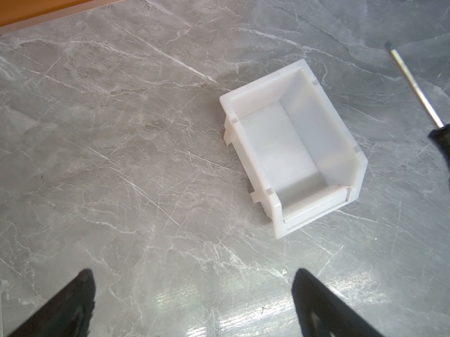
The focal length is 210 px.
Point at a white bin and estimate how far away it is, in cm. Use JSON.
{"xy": [299, 152], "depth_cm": 31.9}
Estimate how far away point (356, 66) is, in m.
0.343
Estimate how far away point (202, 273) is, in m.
0.291
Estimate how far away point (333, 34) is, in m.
0.359
